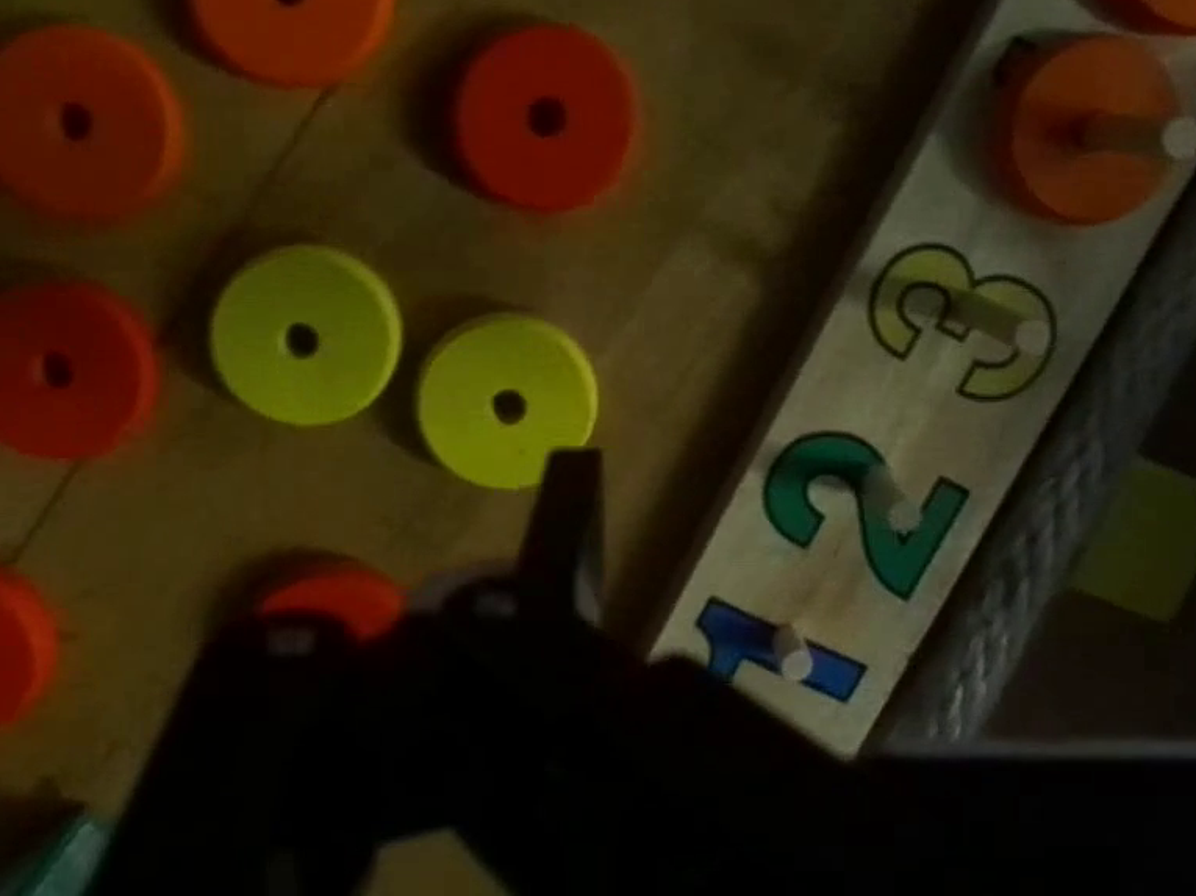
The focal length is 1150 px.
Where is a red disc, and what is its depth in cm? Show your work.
Location: (50, 369)
Edges: (55, 283), (55, 457)
Apparent span = 457 - 283 = 174 px
Real span: about 3.6 cm
Depth = focal length * real span / apparent span = 1150 * 3.6 / 174 = 23.8 cm
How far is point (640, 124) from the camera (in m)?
0.24
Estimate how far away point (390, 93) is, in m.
0.23
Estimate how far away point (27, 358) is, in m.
0.23
